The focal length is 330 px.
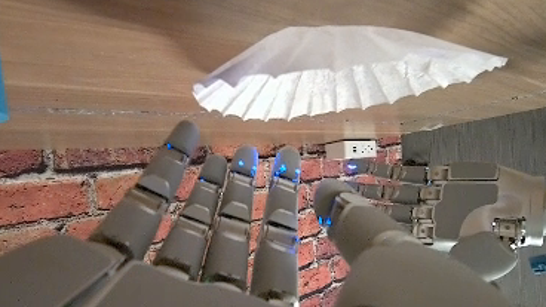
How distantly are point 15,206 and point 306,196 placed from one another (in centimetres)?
63.5

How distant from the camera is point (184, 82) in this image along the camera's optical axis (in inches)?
11.56

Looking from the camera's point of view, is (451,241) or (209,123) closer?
(451,241)

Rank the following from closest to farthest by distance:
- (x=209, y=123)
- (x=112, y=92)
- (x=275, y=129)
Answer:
(x=112, y=92)
(x=209, y=123)
(x=275, y=129)

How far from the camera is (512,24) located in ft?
0.847

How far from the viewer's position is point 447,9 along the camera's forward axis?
8.59 inches

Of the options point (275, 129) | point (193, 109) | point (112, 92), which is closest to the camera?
point (112, 92)

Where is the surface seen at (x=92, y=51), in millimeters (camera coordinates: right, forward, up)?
(-112, 213, 57)

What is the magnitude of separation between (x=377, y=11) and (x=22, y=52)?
21.1cm

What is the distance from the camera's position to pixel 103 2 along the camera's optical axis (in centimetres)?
16.4

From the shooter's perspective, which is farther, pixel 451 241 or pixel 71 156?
pixel 71 156

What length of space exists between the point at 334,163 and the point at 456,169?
0.636 metres

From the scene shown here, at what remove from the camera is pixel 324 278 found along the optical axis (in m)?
0.890

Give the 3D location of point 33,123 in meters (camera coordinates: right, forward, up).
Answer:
(-0.263, 0.364, 0.028)

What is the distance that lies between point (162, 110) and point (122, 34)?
18.9 cm

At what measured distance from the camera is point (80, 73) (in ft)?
0.801

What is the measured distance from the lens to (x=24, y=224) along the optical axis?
19.89 inches

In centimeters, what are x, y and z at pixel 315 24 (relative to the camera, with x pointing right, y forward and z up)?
(2.5, 21.5, 7.1)

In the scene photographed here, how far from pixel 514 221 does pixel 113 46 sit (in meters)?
0.370

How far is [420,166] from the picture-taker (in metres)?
0.379

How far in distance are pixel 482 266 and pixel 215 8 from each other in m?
0.299

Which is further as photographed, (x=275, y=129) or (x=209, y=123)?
(x=275, y=129)

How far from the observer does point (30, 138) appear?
43.9cm
